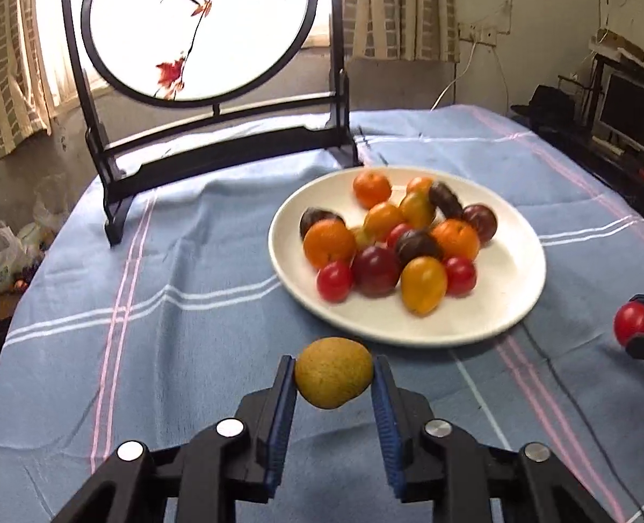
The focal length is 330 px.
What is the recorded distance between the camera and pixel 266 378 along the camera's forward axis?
21.6 centimetres

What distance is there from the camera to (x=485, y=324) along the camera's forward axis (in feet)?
0.757

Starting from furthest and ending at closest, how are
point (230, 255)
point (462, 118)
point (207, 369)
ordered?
point (462, 118)
point (230, 255)
point (207, 369)

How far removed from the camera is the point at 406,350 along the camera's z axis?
23.0 centimetres

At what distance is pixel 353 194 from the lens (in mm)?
370

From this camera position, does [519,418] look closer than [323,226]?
Yes

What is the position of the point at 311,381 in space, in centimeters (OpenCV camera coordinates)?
(-0.4, 4.0, 10.4)

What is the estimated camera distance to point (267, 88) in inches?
39.35

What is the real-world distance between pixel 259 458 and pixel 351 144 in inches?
16.78

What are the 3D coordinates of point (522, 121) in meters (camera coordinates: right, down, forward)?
(0.835, -0.611, 1.116)

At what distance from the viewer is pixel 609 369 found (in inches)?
7.36

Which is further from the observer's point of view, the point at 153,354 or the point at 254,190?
the point at 254,190

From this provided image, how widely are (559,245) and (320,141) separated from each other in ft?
1.134

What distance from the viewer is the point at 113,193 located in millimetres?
387

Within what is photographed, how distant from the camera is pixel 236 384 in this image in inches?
8.40

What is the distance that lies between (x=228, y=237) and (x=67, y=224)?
0.302 m

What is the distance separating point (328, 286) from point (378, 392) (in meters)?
0.150

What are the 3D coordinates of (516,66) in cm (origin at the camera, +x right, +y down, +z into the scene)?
(81.6, -85.6, 104.8)

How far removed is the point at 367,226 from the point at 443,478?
10.25 inches

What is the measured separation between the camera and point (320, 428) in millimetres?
186

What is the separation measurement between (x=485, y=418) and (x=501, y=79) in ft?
4.621

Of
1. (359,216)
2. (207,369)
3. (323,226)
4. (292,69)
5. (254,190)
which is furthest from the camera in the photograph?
(292,69)
